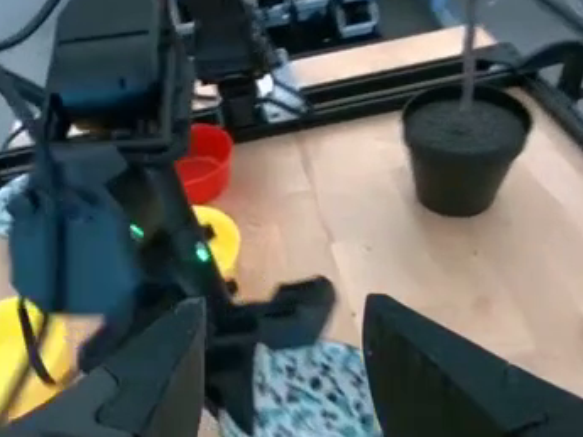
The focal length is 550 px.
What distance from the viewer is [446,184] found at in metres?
0.551

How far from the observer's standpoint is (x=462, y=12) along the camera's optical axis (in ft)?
8.532

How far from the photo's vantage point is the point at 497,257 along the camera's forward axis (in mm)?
548

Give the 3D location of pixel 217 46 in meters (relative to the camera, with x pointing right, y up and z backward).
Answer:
(-0.086, 0.196, -0.619)

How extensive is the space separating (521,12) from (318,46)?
3.201 ft

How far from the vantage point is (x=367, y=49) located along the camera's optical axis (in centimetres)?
85.2

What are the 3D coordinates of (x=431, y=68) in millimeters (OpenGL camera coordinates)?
(186, 203, -767)

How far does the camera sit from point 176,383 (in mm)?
74

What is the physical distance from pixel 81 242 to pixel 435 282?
0.374m

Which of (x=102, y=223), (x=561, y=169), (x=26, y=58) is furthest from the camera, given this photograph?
(x=26, y=58)

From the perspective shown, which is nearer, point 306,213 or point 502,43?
point 306,213

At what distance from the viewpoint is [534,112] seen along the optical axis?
705 millimetres

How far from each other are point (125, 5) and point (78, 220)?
13.4 centimetres

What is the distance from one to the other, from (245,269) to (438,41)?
0.502 m

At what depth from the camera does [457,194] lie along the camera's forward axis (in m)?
0.561

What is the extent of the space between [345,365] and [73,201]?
25.0cm

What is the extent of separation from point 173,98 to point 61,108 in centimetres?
6.3

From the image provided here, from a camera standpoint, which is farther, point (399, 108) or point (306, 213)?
point (399, 108)

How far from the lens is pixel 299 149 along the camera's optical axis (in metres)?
0.705

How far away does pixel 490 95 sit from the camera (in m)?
0.586

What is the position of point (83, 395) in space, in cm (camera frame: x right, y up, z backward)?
(-2.5, -2.1, -6.3)

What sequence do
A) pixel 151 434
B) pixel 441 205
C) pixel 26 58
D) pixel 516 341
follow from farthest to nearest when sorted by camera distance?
1. pixel 26 58
2. pixel 441 205
3. pixel 516 341
4. pixel 151 434
